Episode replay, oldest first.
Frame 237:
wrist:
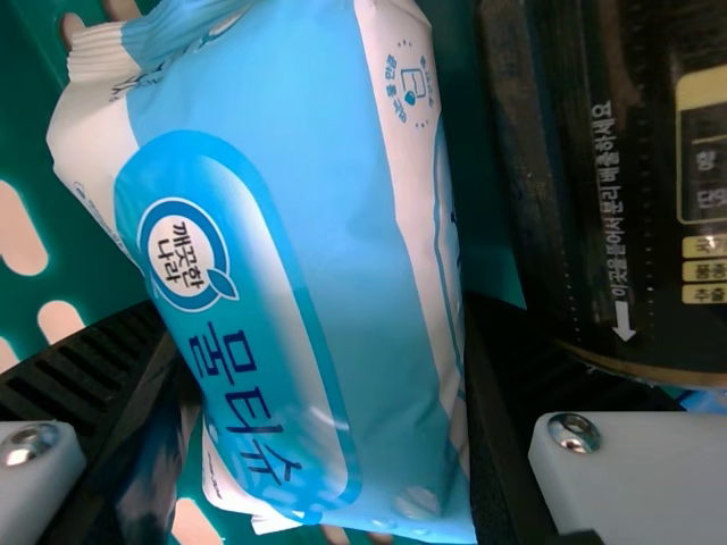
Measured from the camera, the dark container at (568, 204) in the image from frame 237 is 5.9 centimeters away.
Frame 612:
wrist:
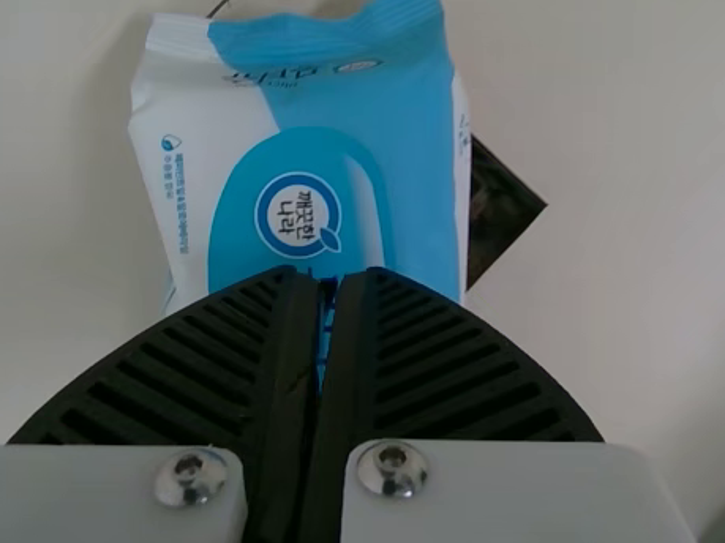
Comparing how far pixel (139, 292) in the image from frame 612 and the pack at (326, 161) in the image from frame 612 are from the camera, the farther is pixel (139, 292) in the image from frame 612.
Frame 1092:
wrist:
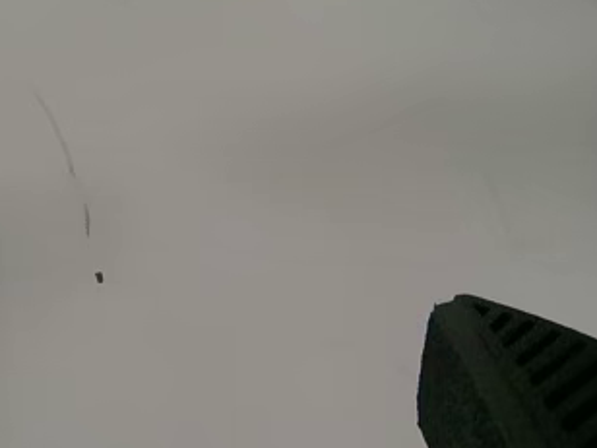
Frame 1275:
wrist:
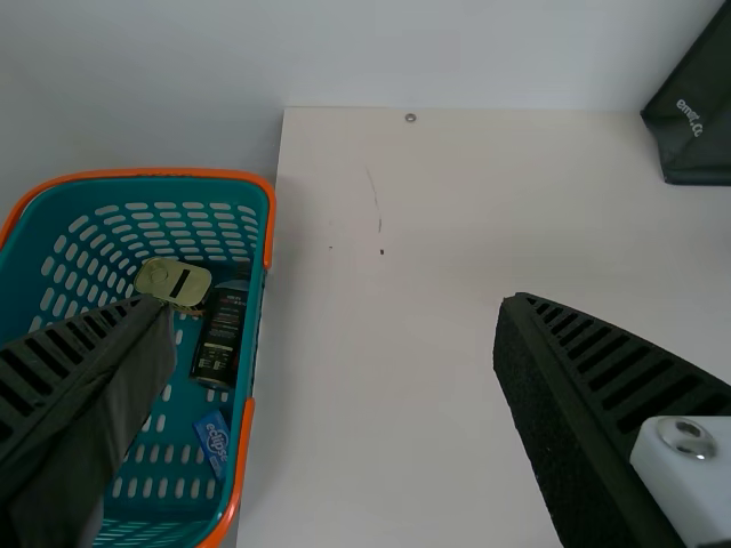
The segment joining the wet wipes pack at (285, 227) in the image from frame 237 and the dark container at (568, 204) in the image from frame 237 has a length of 4.2 centimeters.
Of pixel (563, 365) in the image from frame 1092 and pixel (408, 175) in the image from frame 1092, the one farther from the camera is pixel (408, 175) in the image from frame 1092.
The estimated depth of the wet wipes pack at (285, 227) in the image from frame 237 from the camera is 7.2 centimeters.
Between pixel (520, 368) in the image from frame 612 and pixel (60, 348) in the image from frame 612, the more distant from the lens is pixel (60, 348) in the image from frame 612.
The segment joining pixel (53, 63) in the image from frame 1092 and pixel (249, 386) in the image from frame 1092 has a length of 23.4 centimeters.
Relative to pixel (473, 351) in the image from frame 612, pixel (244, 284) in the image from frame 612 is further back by 2.2 centimeters.
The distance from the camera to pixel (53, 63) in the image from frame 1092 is 45.8 centimeters.
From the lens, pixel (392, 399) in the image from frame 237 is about 8.3 centimeters away.
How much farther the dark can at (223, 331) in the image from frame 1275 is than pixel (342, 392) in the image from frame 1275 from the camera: 10.6 centimeters.
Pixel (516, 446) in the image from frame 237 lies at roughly 7.0 centimeters from the camera.
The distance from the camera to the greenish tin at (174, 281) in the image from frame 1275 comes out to 58.7 centimeters.
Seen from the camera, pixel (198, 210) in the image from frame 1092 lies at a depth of 42.6 centimeters.
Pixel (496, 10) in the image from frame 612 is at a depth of 17.7 centimeters.
